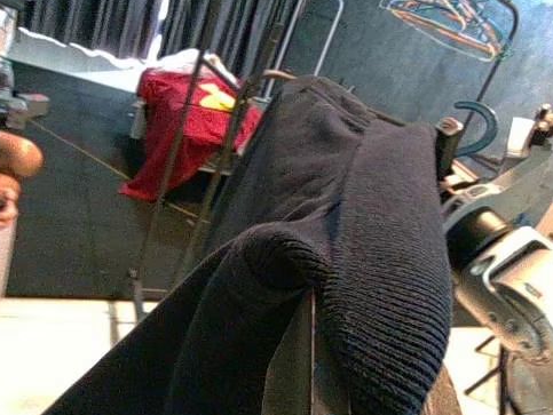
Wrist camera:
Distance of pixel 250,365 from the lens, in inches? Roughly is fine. Looks like 4 inches.
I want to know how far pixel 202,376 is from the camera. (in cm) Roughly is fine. Somewhere near 11 centimetres.
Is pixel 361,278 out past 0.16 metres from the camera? No.
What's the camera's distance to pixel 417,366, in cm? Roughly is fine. 6 centimetres or so.
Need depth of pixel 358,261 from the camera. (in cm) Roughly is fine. 8 centimetres.
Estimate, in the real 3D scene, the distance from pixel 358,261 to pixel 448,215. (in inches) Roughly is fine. 9 inches
